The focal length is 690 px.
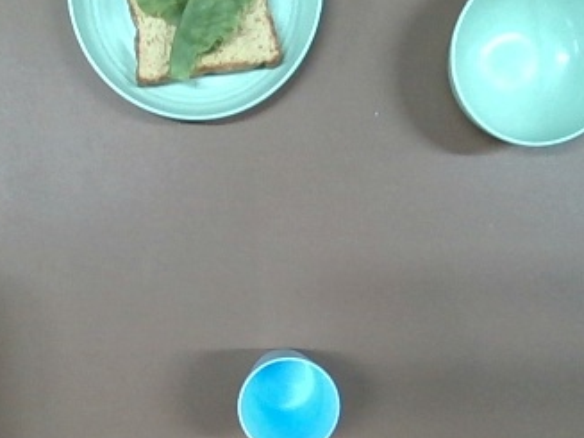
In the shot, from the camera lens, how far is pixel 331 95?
59.6 cm

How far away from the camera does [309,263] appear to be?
597 millimetres

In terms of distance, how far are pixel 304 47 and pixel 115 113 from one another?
0.536 ft

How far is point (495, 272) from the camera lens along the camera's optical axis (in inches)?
24.08

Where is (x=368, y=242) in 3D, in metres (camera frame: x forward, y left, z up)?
(0.601, -0.064, -0.021)

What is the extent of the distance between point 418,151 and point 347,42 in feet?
0.352

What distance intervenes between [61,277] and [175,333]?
0.358 ft

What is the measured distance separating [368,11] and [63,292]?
0.345 m

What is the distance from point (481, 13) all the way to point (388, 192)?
154mm

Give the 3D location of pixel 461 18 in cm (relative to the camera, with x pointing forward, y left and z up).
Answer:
(56.2, -12.7, 14.9)

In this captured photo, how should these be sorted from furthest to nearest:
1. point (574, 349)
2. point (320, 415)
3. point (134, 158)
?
point (574, 349), point (134, 158), point (320, 415)

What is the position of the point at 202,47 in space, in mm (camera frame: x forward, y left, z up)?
(555, 71, 132)

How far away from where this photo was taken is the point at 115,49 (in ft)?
1.869

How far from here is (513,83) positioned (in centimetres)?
60.1

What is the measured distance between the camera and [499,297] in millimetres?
612

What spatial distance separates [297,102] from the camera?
59.4cm

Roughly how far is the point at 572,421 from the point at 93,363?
0.426 meters

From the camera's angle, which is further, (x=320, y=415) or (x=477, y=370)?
(x=477, y=370)

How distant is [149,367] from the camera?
0.585m

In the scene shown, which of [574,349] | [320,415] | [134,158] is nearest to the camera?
[320,415]

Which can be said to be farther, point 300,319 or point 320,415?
point 300,319

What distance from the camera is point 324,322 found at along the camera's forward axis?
59.9 cm

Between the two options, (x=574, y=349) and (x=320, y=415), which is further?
(x=574, y=349)
